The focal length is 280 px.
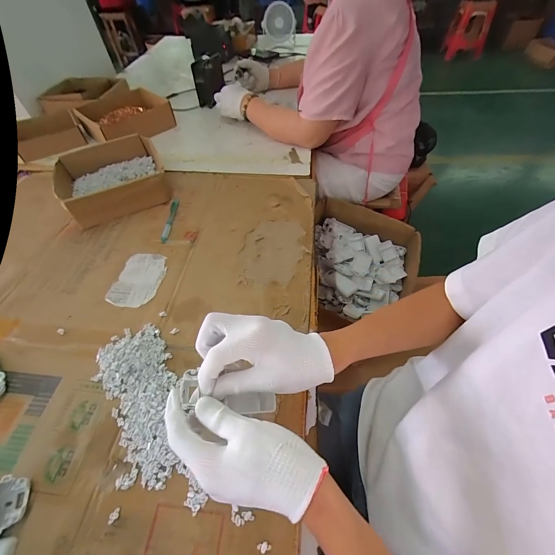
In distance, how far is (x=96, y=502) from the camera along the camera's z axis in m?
0.318

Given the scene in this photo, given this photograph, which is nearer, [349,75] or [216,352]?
[216,352]

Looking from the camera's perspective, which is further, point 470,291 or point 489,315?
point 470,291

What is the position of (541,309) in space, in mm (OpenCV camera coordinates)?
(223, 27, 239)

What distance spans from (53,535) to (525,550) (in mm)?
441

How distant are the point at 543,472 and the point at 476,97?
2619 mm

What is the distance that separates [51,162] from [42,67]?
770 mm

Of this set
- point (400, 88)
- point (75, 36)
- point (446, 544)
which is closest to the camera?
point (446, 544)

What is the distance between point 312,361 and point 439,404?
16.8 cm

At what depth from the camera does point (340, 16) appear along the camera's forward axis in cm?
55.6

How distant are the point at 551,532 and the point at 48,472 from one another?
18.97 inches

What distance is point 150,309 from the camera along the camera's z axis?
465mm

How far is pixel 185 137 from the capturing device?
79.4 cm

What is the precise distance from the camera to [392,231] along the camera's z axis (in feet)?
2.598

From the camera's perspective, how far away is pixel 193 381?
0.910ft

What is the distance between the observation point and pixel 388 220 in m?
0.785

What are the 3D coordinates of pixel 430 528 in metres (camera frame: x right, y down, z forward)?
(0.166, 0.273, 0.308)

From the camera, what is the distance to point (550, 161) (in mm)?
1620

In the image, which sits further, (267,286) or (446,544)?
(267,286)

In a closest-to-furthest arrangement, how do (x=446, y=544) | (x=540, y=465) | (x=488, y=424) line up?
1. (x=540, y=465)
2. (x=488, y=424)
3. (x=446, y=544)

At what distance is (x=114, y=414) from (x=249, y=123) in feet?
2.431

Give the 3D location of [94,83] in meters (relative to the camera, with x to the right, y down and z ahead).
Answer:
(-0.570, -0.603, 0.879)

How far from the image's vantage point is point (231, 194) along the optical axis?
63.8cm
